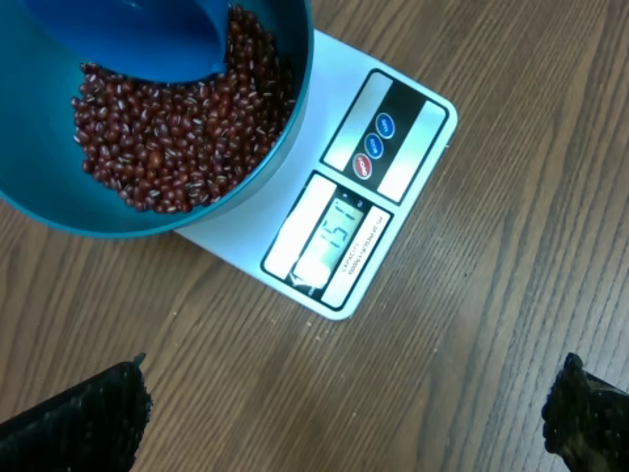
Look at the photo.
Measured from the fingertips, the display seen at (341, 222) is 16 cm away.
The distance separating the white scale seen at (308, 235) from the fingertips is 16 cm.
Projected onto the approach axis, the distance from the fingertips to the teal bowl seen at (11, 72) comes to 15 cm.
